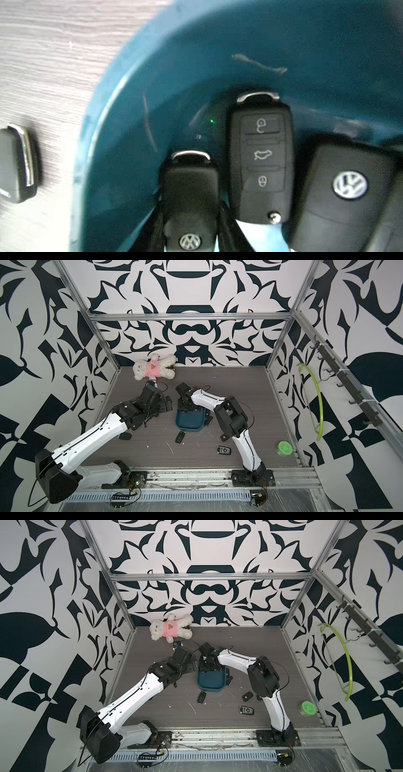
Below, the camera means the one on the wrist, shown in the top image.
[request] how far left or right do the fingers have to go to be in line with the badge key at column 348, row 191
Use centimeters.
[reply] right by 6.6 cm
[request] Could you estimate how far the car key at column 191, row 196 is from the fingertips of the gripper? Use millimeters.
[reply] about 28 mm
